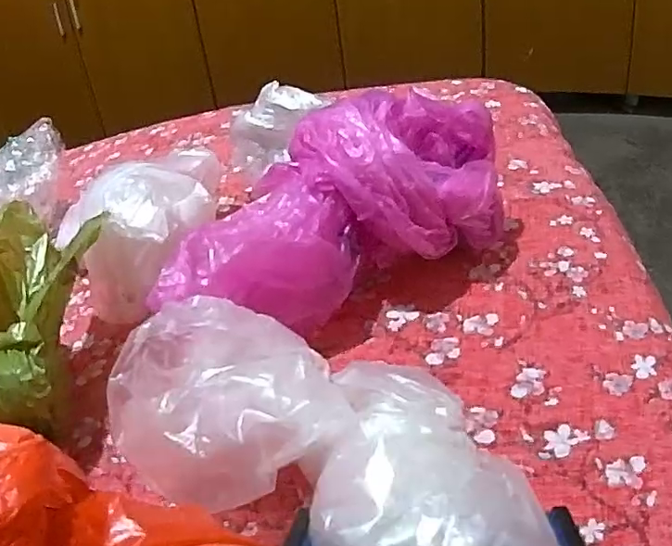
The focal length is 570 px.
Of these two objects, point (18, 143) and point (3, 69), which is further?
point (3, 69)

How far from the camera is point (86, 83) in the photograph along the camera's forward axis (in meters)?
1.561

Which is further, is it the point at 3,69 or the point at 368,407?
the point at 3,69

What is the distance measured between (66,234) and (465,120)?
0.193 meters

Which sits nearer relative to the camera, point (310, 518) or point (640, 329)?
point (310, 518)

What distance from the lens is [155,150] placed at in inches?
14.92

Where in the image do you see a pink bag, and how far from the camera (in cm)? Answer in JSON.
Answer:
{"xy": [364, 197], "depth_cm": 18.3}

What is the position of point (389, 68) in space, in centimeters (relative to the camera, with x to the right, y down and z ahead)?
(12.8, -57.1, 150.7)

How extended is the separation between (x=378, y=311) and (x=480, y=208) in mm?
52

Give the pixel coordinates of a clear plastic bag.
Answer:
(427, 522)

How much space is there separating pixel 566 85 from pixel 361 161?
1.518 metres

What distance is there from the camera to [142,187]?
21.6 cm

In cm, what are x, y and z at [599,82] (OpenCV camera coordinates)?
(71.3, -57.8, 144.6)

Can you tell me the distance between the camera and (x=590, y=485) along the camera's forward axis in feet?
0.430

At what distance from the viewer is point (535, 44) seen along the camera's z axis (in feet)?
4.620

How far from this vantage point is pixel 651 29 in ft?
4.300

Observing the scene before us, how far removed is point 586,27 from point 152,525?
160.6 centimetres

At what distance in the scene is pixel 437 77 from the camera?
1.510 meters

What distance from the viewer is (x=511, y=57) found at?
1.443 metres
